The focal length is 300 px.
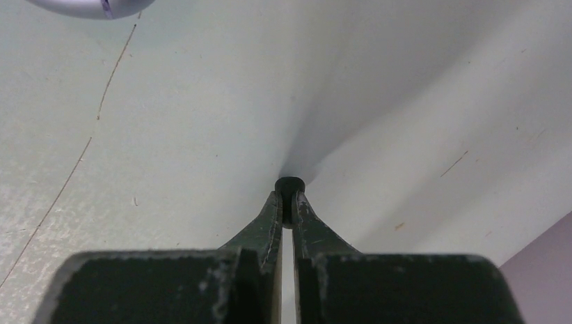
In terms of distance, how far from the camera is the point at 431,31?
0.141 meters

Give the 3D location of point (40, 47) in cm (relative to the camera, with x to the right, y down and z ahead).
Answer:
(-7.8, -3.6, 9.5)

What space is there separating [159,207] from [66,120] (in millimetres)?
55

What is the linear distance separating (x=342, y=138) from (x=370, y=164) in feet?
0.104

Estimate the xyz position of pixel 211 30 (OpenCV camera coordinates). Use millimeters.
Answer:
(-27, -48, 109)

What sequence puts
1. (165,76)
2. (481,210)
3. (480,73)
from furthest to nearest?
(481,210) > (480,73) > (165,76)

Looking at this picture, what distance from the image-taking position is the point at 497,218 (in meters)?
0.284

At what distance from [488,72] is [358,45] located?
93mm

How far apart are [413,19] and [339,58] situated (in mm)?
39

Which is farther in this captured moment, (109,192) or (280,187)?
(280,187)

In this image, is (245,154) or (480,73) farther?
(480,73)

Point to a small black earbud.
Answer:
(289, 189)

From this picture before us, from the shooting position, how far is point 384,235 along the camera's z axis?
0.753ft

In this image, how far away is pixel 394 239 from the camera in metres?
0.238

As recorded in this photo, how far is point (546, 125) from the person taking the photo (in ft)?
0.730

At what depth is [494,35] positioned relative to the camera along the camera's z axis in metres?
0.156

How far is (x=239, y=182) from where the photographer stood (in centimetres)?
15.2

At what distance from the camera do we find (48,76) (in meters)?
0.099
